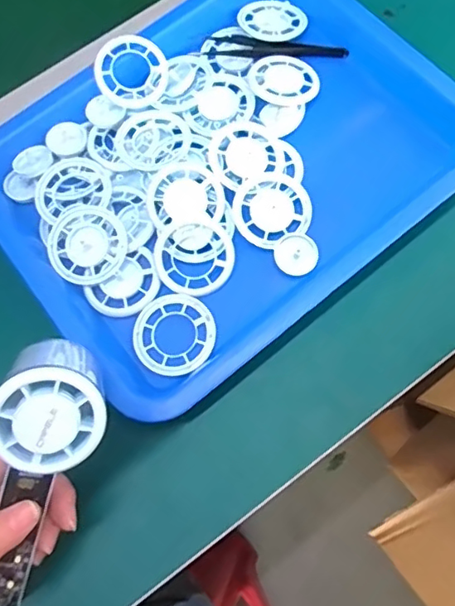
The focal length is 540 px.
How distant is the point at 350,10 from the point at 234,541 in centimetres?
85.4

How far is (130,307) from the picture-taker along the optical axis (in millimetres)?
399

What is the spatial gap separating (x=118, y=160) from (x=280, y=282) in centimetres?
16.0

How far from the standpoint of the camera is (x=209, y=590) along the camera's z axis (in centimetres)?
78.2

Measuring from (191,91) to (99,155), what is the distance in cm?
9.0

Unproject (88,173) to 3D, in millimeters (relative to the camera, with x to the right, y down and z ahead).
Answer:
(-108, -102, 422)

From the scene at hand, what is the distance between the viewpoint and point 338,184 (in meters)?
0.408

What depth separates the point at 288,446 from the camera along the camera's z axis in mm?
367

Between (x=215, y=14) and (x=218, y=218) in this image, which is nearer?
(x=218, y=218)

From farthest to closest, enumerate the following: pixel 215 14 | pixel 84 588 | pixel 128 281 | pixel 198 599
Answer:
pixel 198 599 > pixel 215 14 > pixel 128 281 > pixel 84 588

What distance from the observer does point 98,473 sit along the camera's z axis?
37.1 centimetres

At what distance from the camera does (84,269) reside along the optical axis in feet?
1.327

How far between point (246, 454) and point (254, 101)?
0.269 meters

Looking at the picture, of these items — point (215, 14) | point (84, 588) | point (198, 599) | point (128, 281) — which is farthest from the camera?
point (198, 599)

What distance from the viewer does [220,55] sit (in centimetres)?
45.1

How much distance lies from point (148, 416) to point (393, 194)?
233 mm

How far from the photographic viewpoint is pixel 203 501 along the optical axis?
1.199 feet

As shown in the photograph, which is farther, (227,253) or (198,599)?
(198,599)

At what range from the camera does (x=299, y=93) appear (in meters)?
0.424

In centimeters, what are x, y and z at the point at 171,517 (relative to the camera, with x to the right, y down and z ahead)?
(-3.7, 14.0, 36.5)

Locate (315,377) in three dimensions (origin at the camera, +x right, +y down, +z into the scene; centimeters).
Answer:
(6.1, 5.0, 37.6)

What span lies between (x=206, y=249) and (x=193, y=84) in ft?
0.462

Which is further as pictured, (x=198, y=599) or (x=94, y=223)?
(x=198, y=599)
